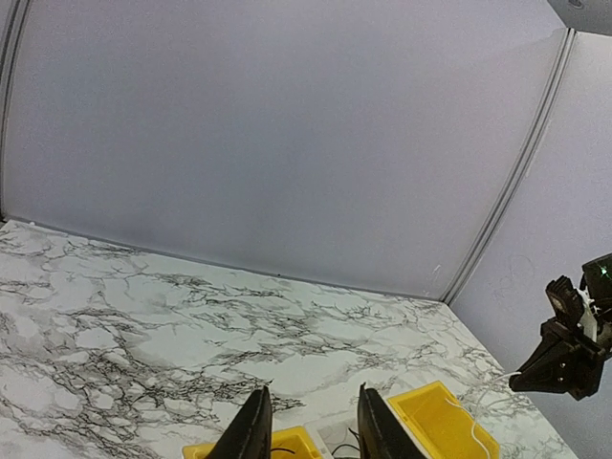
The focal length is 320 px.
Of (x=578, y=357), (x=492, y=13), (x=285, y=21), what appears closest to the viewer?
(x=578, y=357)

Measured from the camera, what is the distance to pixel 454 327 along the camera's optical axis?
2.508 feet

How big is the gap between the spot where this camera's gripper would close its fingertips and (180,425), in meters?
0.297

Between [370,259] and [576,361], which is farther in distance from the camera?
[370,259]

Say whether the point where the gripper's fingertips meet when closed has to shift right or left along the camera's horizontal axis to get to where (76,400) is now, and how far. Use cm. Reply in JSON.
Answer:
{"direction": "left", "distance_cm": 25.9}

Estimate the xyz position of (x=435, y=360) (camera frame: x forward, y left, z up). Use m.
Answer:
(0.599, -0.255, -0.255)

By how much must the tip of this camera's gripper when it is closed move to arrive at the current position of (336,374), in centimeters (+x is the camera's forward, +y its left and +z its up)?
(38.0, -3.7, -16.3)

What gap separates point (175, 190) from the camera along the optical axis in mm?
561

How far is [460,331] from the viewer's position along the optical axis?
2.477ft

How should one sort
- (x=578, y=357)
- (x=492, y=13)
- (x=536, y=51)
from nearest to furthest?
(x=578, y=357) < (x=492, y=13) < (x=536, y=51)

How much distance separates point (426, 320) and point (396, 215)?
27.1 centimetres

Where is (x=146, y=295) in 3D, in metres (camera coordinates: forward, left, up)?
(0.463, 0.263, -0.094)

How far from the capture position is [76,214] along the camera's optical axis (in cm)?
51.6

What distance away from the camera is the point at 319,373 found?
463mm

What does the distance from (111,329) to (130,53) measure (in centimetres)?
44.1

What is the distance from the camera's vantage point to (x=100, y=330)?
1.178ft

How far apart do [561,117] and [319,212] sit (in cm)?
72.4

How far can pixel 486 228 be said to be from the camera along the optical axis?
83.8 cm

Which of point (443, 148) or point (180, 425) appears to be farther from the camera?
point (443, 148)

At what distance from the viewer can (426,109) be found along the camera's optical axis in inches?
24.74

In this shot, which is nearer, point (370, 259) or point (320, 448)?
point (320, 448)

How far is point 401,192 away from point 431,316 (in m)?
0.329

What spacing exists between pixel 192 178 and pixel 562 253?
85.2cm

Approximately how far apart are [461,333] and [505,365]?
0.161 metres

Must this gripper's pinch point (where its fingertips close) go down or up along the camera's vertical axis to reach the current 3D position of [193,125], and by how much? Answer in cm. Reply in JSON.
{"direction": "up", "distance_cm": 24.7}

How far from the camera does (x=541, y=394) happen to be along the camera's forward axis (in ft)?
1.903

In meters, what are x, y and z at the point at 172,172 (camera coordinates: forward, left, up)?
(0.545, 0.254, 0.116)
